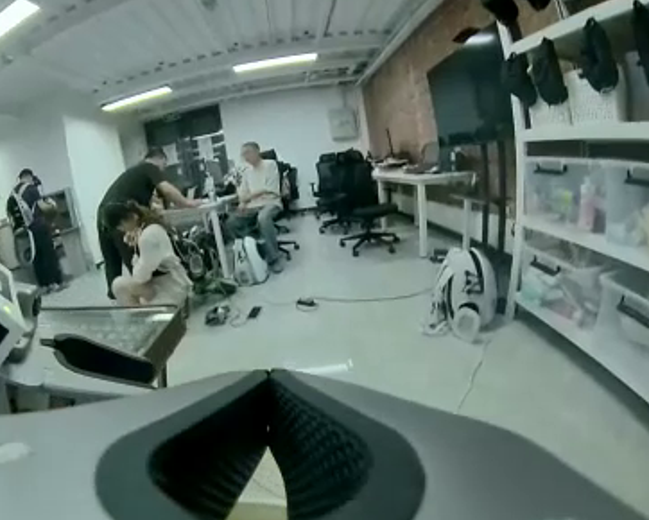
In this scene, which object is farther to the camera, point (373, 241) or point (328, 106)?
point (328, 106)

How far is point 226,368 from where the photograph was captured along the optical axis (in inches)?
52.74

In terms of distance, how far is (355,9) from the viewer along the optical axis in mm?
2588

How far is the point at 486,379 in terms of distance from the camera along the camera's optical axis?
1.120 metres

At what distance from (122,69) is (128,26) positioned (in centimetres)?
112.4

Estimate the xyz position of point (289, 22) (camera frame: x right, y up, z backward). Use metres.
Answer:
(-0.321, 2.984, -2.664)

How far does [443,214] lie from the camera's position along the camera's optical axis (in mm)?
3088

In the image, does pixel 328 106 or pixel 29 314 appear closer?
pixel 29 314

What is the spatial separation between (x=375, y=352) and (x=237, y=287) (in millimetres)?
1397

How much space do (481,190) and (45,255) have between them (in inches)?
190.47

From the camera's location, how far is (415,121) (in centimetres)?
329.2

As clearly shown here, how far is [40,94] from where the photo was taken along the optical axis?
7.034 ft

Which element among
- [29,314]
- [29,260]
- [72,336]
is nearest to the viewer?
[29,314]

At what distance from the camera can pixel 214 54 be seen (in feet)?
10.042

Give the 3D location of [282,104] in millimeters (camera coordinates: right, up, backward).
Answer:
(-678, 2766, -4316)

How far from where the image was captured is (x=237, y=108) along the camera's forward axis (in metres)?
4.182

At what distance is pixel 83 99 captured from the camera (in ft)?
8.960

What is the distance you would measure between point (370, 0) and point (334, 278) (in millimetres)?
3215

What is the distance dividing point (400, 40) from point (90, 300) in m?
4.839

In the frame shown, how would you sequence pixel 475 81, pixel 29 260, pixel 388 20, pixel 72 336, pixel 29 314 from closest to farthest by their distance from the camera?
pixel 29 314, pixel 72 336, pixel 475 81, pixel 29 260, pixel 388 20

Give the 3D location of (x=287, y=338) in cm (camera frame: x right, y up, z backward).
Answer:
(-21.2, -47.1, -158.7)

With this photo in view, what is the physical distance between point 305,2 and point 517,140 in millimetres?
2787

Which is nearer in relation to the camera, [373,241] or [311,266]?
[311,266]
